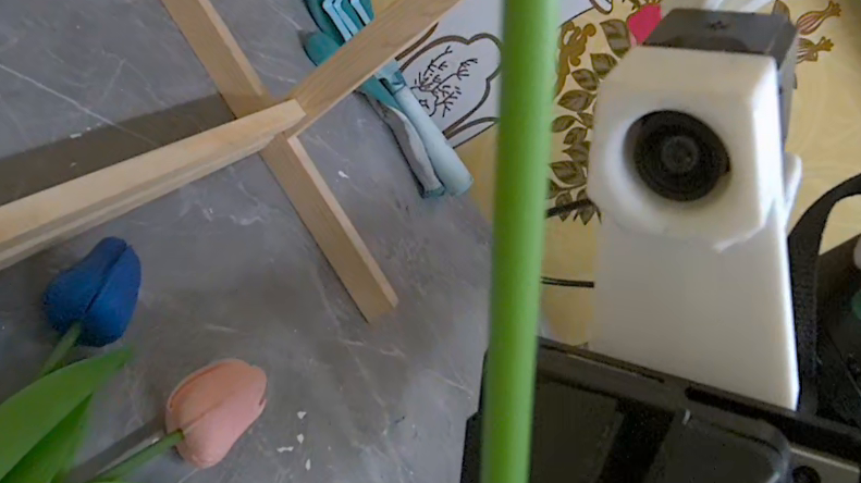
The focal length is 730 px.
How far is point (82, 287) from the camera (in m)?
0.294
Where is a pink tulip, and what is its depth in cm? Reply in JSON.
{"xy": [217, 409], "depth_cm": 32.0}
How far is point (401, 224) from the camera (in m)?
0.586
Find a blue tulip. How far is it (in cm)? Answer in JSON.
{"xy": [97, 292], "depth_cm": 29.5}
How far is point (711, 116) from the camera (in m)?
0.130
